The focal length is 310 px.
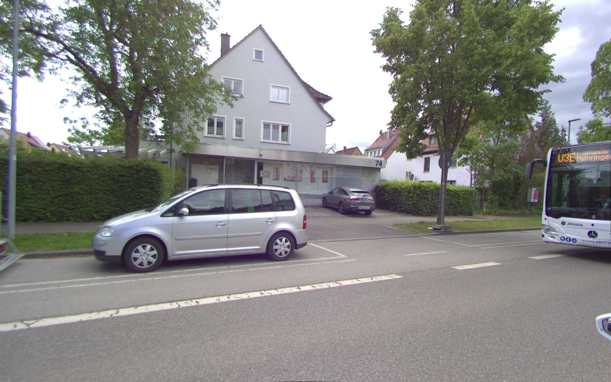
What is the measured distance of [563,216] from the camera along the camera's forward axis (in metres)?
8.93

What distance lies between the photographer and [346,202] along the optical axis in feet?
54.9

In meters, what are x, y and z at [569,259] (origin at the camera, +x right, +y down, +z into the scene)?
(6.46, 1.56, 7.73)

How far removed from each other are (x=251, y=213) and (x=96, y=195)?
7860 millimetres

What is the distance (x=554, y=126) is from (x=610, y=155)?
3459 centimetres

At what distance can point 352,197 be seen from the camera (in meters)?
16.6

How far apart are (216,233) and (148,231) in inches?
47.3

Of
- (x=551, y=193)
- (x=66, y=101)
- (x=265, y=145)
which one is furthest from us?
(x=265, y=145)

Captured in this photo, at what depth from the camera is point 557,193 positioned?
9347mm

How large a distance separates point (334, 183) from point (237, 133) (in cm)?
741

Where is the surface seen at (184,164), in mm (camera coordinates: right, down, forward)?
(-7950, -1775, 20223)

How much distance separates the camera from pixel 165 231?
578 centimetres

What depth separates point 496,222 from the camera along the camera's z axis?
50.1 feet

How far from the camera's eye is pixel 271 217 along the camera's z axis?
673cm

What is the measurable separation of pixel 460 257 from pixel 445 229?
4.85 metres

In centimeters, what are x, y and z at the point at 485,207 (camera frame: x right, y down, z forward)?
(1296, 98, 2283)

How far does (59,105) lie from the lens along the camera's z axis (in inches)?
646

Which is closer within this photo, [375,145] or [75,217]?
[75,217]

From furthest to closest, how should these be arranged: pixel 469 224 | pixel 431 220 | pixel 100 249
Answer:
pixel 431 220
pixel 469 224
pixel 100 249

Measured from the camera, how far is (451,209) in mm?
19934

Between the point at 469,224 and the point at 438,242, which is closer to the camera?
the point at 438,242

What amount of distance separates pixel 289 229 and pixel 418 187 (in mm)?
13298

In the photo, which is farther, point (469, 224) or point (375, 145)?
point (375, 145)
